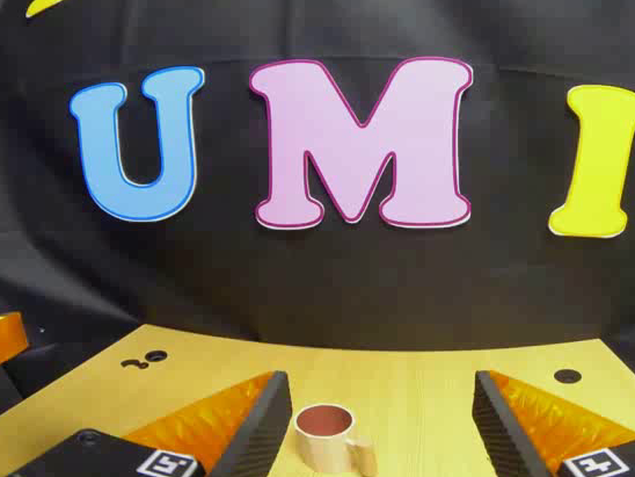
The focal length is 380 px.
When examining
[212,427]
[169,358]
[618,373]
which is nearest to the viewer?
[212,427]

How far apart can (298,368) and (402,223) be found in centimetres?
38.0

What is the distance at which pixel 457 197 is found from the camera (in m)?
0.573

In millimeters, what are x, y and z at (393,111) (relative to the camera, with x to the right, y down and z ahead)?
(115, -225, 546)

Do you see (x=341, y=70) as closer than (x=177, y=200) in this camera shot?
Yes

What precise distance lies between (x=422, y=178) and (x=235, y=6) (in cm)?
47.9

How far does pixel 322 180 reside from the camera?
60.4 cm

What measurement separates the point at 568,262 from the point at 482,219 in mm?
202

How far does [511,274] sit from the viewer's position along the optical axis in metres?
0.604

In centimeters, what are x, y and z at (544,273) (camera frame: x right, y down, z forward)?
(41.0, 8.0, 58.9)

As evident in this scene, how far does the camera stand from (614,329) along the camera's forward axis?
0.588 m

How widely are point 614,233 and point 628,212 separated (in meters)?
0.054

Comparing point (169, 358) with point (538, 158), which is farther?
point (169, 358)

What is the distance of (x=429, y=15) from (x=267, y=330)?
29.52 inches

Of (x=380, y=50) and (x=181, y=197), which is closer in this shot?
(x=380, y=50)

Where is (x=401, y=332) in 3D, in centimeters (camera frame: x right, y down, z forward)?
(15.9, 21.1, 69.8)

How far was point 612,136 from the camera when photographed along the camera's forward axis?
1.563 feet

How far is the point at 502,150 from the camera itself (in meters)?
0.535

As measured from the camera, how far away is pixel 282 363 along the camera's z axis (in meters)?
0.718

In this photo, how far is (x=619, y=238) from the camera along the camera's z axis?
52.9 centimetres

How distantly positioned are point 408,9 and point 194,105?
1.340 feet

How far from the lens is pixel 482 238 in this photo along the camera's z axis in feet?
1.940

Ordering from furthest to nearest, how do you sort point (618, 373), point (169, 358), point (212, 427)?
1. point (169, 358)
2. point (618, 373)
3. point (212, 427)
